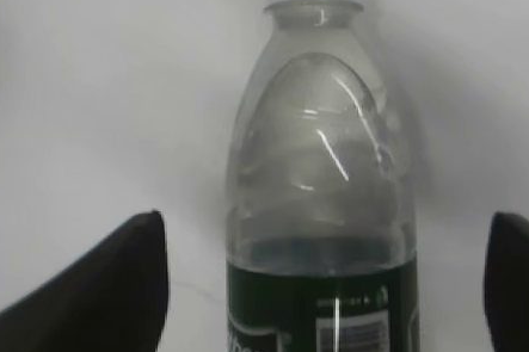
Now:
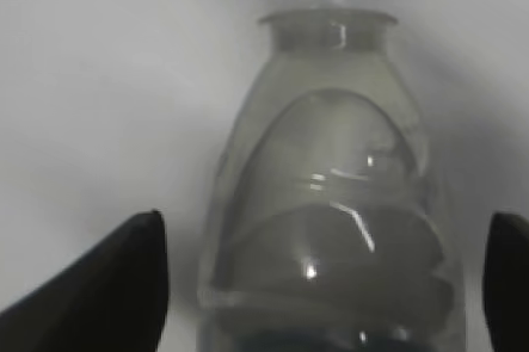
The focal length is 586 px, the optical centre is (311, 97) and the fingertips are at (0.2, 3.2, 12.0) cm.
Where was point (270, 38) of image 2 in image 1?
[272, 22]
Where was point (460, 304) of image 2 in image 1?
[410, 205]
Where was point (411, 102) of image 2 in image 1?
[372, 62]
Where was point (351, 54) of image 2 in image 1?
[329, 29]
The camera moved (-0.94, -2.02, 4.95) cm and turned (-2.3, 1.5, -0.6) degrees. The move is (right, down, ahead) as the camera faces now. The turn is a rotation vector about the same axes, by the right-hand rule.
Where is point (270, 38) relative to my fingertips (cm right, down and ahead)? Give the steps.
Same point in image 1: (272, 22)
Lens distortion: small
Without the rotation = (272, 22) rotated by (2.3, -1.5, 0.6) degrees = (257, -3)
Shift in y = -3 - 38 = -41 px
Pixels from centre = -3 - 97 = -100 px
Depth = (focal length * move down - pixels from centre * move ahead) / shift = (586 * (-2.02) - (-100) * 4.95) / (-41) = (-1183.72 - (-495)) / (-41) = -688.72 / (-41) = 16.8 cm
Right of the camera = (x - centre x) * depth / focal length = (270 - 311) * 16.8 / 586 = -1.2 cm
Down from the camera = (y - centre y) * depth / focal length = (38 - 97) * 16.8 / 586 = -1.7 cm
Offset = (right, down, depth) - fingertips = (-1.2, -1.7, 16.8) - (0.2, 3.2, 12.0) = (-1.4, -4.9, 4.8) cm
If I closed now, would that point be between the fingertips? no
